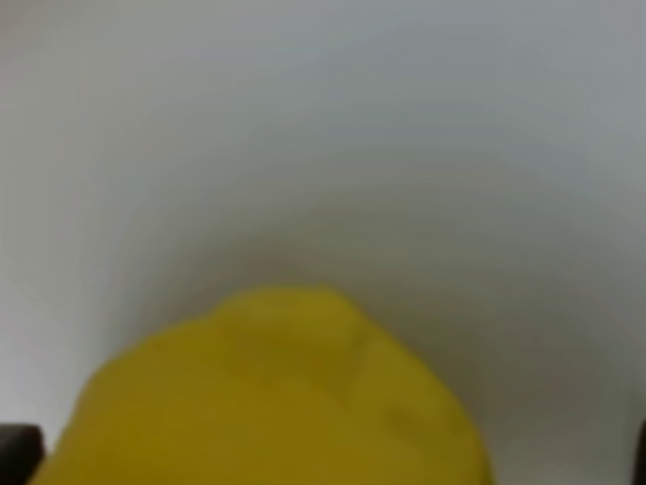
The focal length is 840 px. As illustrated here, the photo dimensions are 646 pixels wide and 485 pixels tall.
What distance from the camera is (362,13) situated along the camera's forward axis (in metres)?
0.122

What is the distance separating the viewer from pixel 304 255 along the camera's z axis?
0.427 feet

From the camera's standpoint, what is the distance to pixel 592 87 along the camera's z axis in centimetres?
11.9

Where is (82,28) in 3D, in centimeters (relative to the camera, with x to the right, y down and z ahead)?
(-3.6, -3.2, 12.7)

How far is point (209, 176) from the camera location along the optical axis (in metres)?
0.129

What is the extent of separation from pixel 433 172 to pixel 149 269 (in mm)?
47

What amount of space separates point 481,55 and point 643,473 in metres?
0.060

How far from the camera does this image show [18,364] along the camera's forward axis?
0.461 feet

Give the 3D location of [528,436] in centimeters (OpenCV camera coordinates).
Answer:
(3.2, 3.0, 13.1)

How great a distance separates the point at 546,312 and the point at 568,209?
0.016m

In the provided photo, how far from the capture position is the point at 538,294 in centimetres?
12.6

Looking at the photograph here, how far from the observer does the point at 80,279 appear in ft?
0.445

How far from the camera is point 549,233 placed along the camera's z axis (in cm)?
12.4

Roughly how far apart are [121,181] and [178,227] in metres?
0.011

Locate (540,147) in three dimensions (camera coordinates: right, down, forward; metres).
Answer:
(0.031, -0.014, 0.122)

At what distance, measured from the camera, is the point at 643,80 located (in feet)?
0.388

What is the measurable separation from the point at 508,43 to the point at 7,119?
77 millimetres
